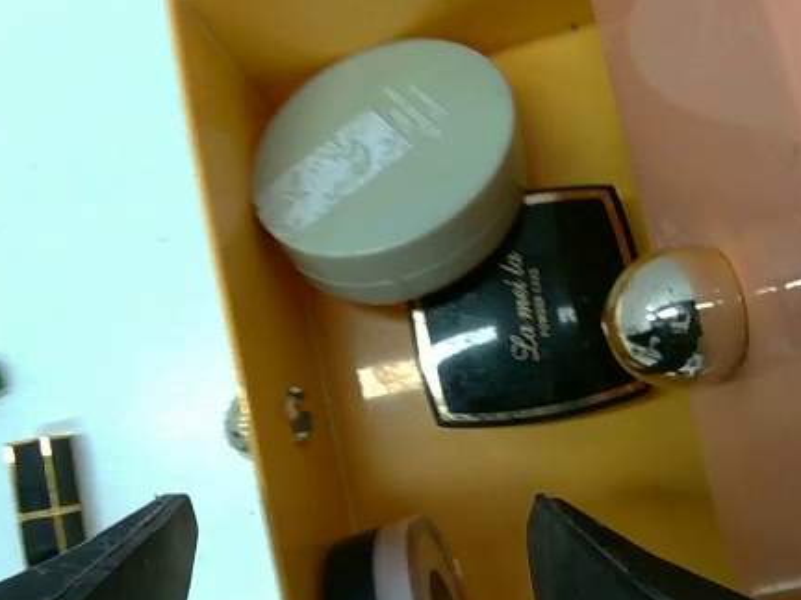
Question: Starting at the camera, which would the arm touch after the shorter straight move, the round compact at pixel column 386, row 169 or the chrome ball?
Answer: the chrome ball

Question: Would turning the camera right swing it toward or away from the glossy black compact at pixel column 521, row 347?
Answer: toward

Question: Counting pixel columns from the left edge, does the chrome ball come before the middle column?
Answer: no

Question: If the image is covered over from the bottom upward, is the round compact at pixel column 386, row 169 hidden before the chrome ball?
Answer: no

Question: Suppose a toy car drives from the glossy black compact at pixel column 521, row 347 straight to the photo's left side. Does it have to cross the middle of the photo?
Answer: yes

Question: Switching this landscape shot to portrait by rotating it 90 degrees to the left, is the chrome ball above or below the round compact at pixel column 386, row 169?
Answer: above

